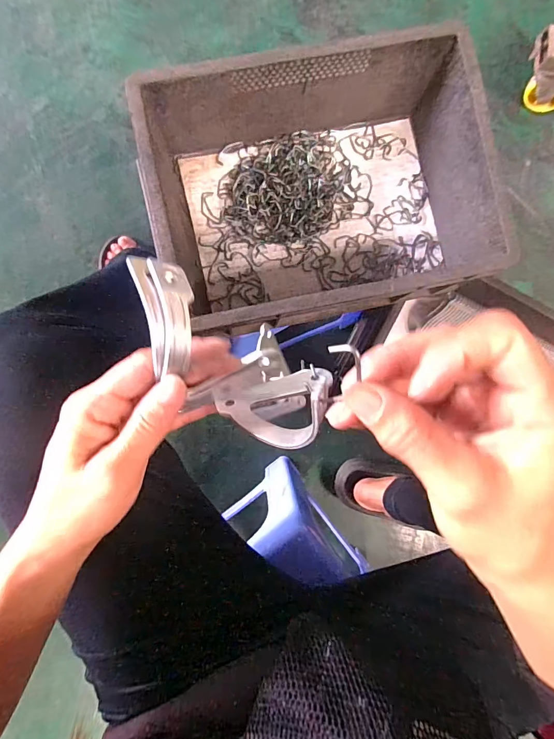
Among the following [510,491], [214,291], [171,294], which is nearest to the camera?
[510,491]

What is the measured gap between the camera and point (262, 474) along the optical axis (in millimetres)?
695

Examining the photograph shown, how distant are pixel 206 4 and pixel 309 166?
21.28 inches

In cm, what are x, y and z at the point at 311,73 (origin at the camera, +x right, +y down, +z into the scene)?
(3.4, -29.5, 38.6)

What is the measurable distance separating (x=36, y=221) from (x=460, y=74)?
69.0cm

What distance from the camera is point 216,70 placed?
1.184 ft

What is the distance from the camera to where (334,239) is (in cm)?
47.9

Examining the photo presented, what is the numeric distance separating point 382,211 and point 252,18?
553 millimetres

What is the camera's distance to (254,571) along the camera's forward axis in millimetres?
401

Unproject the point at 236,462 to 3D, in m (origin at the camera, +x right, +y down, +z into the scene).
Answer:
(-0.074, 0.170, 0.706)

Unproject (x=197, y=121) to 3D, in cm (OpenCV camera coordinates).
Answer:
(-8.4, -26.3, 41.1)

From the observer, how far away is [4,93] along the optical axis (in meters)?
0.697

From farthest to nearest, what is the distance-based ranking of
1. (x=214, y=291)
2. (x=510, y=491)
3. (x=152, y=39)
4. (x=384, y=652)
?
(x=152, y=39) → (x=214, y=291) → (x=384, y=652) → (x=510, y=491)

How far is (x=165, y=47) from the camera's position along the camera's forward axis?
722 mm

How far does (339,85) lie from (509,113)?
1.864 feet

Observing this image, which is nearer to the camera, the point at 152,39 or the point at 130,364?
the point at 130,364

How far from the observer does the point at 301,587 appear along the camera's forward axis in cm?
39.4

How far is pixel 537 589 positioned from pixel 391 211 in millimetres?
435

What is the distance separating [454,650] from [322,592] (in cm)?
12.3

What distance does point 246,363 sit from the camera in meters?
0.217

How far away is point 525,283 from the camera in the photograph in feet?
2.462

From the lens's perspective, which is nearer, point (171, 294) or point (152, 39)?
point (171, 294)

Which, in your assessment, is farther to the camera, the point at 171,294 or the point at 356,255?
the point at 356,255
